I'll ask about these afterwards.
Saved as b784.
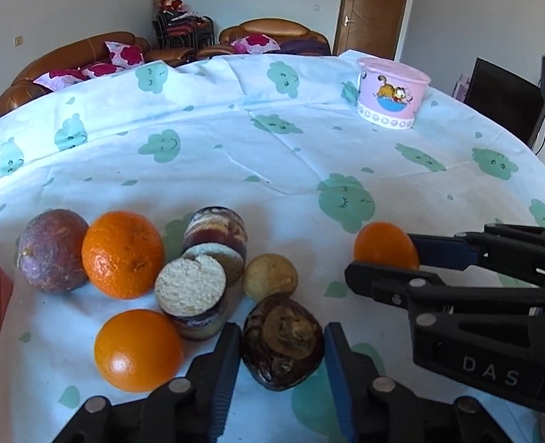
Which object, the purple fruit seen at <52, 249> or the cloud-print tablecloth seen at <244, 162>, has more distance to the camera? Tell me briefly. The more distant is the cloud-print tablecloth.
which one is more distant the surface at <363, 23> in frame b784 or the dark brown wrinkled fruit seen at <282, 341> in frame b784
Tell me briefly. I'd go with the surface at <363, 23> in frame b784.
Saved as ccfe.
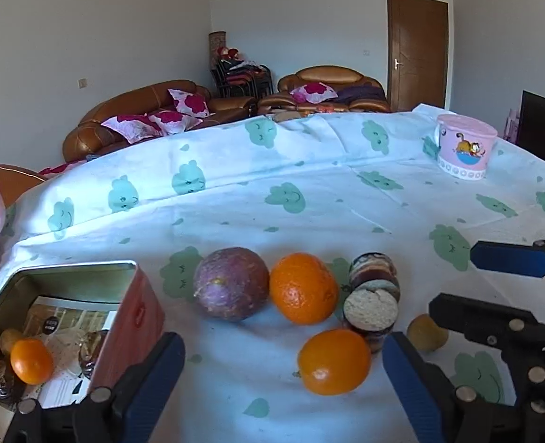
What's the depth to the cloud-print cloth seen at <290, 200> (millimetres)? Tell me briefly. Approximately 328 mm.
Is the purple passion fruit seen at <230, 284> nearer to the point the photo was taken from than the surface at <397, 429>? Nope.
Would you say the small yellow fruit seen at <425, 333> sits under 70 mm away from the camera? Nope.
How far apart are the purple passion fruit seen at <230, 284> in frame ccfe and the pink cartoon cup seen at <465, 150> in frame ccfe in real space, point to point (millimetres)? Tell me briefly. It's about 390 mm.
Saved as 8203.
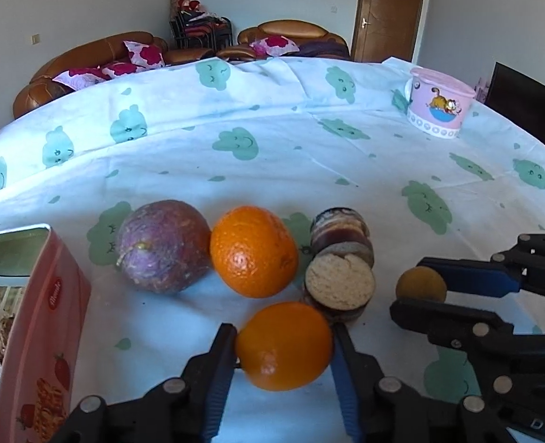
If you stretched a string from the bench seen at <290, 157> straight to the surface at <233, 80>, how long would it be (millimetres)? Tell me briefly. Roughly 154 mm in a straight line.
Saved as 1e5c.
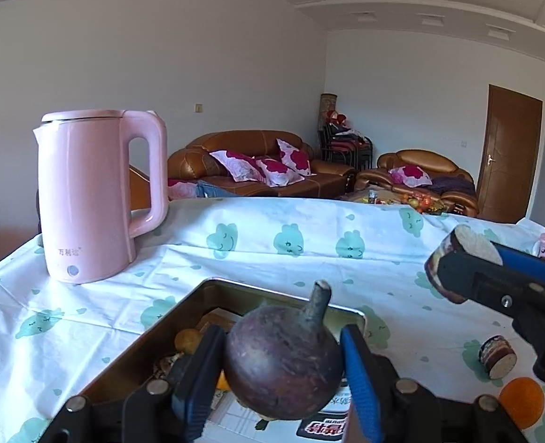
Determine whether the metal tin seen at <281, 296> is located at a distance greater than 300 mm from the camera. Nope.
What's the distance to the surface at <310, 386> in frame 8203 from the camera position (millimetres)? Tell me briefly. Maybe 112 mm.
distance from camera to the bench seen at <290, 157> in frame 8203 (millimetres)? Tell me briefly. Depth: 261 mm.
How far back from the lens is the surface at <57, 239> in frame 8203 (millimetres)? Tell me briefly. About 118 mm from the camera.
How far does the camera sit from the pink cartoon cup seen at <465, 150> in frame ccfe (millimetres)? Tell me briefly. About 348 mm from the camera.
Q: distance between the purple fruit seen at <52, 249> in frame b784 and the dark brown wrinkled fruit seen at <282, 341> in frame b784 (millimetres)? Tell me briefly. Approximately 122 mm.
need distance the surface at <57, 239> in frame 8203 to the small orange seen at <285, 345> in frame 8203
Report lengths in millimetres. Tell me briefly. approx 123 mm
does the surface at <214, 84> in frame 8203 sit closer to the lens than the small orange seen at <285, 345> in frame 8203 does Nope.
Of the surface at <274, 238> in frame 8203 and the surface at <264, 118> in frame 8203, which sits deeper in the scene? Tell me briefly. The farther one is the surface at <264, 118> in frame 8203.
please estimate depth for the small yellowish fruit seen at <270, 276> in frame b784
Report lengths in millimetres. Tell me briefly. Approximately 131 mm.
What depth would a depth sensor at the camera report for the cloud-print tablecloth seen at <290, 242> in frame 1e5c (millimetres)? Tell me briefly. The camera is 424 mm from the cloud-print tablecloth seen at <290, 242> in frame 1e5c.
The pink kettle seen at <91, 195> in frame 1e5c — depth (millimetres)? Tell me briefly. I'd say 302 mm.
